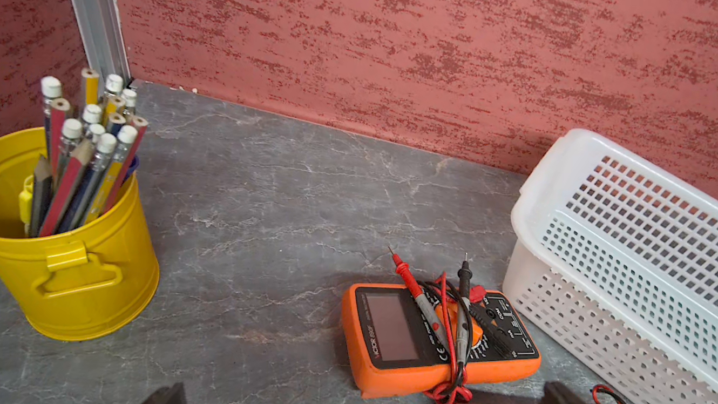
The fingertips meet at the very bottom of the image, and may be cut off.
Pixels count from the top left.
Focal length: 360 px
**How far must you still advance to be level with the orange multimeter near (397, 355) in cm? Leave out the unit.**
12.9

**Is the gripper more to the left than the orange multimeter near (397, 355) is?**
Yes

